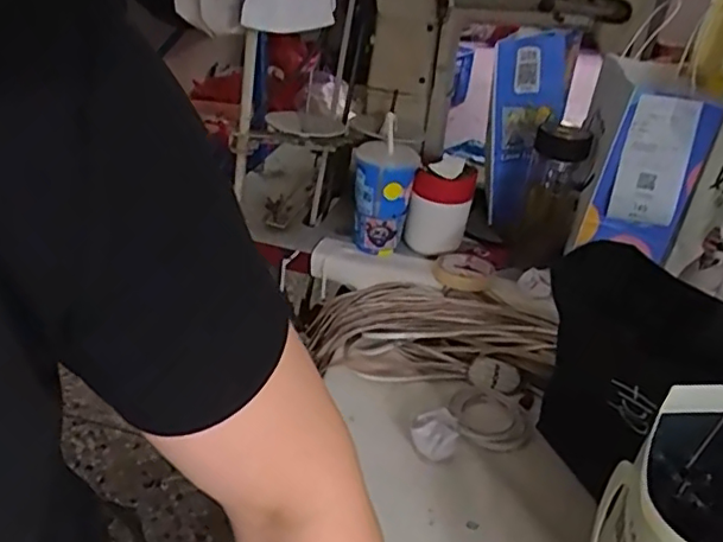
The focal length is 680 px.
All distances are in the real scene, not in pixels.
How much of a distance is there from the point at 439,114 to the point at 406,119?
2.44 inches

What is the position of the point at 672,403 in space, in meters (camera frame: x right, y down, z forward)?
(0.218, 0.093, 0.476)

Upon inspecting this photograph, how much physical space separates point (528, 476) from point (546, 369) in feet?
0.497

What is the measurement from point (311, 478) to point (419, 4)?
96.7 centimetres

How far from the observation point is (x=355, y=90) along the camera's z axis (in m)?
1.195

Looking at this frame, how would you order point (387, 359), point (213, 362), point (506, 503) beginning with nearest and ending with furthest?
point (213, 362)
point (506, 503)
point (387, 359)

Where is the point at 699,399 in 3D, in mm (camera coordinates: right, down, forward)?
(235, 89, 474)

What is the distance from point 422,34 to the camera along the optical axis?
44.85 inches

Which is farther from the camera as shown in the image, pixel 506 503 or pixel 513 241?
pixel 513 241

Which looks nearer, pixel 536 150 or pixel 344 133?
pixel 536 150

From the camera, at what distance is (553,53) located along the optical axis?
1133 millimetres

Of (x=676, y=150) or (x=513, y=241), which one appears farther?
(x=513, y=241)

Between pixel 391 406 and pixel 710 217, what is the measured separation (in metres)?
0.463

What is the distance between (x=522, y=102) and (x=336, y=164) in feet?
1.151

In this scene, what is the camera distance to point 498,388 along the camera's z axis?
86.8 cm

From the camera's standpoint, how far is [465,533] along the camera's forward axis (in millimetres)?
695

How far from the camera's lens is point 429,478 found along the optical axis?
0.749m

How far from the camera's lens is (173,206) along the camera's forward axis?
0.857 feet

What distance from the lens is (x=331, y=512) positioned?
1.069 ft

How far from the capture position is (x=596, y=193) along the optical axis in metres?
0.917

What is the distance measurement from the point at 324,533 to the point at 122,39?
236 millimetres

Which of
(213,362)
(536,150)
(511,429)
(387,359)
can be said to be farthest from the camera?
(536,150)

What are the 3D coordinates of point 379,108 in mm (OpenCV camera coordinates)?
(30, -278, 1157)
